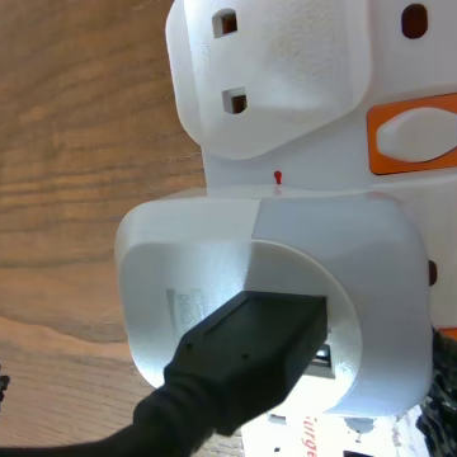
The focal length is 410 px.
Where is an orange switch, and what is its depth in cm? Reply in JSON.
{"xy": [419, 135], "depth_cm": 8.9}
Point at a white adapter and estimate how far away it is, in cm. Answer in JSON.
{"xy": [292, 273], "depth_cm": 7.2}
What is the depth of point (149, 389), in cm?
18.2
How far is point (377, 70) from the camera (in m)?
0.09
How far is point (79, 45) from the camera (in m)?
0.16
